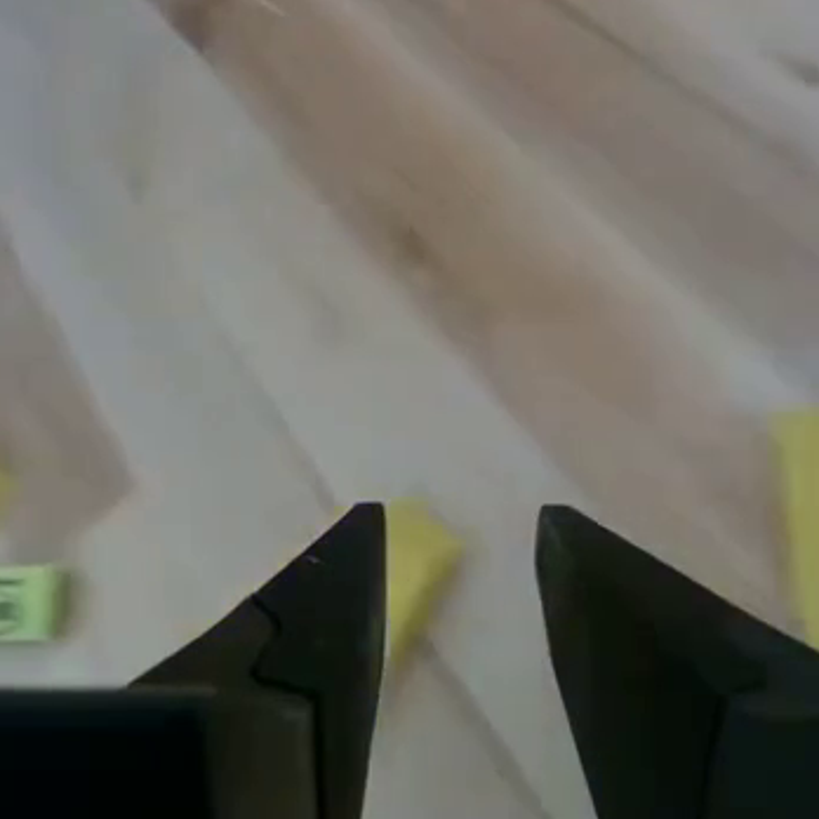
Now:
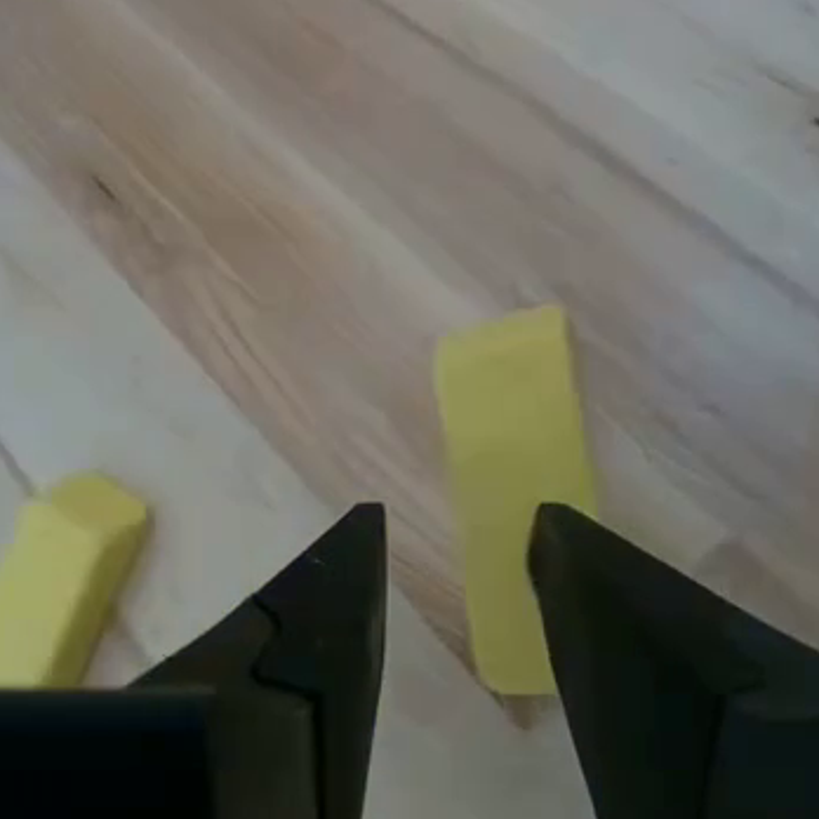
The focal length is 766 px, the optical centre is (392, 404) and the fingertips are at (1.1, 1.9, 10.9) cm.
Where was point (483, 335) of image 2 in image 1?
[818, 425]
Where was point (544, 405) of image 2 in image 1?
out of view
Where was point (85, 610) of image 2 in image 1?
[406, 630]
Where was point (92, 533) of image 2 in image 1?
[416, 558]
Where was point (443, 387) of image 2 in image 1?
[785, 470]
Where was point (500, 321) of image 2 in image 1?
out of view
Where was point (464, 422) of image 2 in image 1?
[807, 506]
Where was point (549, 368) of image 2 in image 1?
out of view
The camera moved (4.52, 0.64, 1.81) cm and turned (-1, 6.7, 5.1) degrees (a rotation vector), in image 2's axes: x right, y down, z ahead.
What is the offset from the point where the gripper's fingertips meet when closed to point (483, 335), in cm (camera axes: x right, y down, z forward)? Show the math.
Match in image 1: (818, 425)
Lens distortion: small
With the camera's turn undone = (818, 425) rotated by (1, -6.7, -5.1) degrees = (707, 379)
Shift in x = 707 - 483 = 224 px
Pixels from centre = 707 - 392 = 315 px
Depth = (focal length * move right - pixels from centre * move ahead) / shift = (766 * 4.52 - 315 * 1.81) / 224 = (3462.32 - 570.15) / 224 = 2892.17 / 224 = 12.9 cm
Right of the camera = (x - centre x) * depth / focal length = (483 - 392) * 12.9 / 766 = 1.5 cm
Down from the camera = (y - centre y) * depth / focal length = (335 - 404) * 12.9 / 766 = -1.2 cm
Offset = (right, down, depth) - fingertips = (1.5, -1.2, 12.9) - (1.1, 1.9, 10.9) = (0.4, -3.1, 2.0) cm
Would the fingertips close on that exact spot? no
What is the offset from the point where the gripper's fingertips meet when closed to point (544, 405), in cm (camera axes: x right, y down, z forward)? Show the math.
Match in image 1: out of view, so can't triangulate
Depth: about 11.5 cm
Right of the camera = (x - centre x) * depth / focal length = (544 - 392) * 11.5 / 766 = 2.3 cm
Down from the camera = (y - centre y) * depth / focal length = (405 - 404) * 11.5 / 766 = 0.0 cm
Offset = (right, down, depth) - fingertips = (2.3, 0.0, 11.5) - (1.1, 1.9, 10.9) = (1.2, -1.9, 0.6) cm
Would the fingertips close on that exact spot? maybe
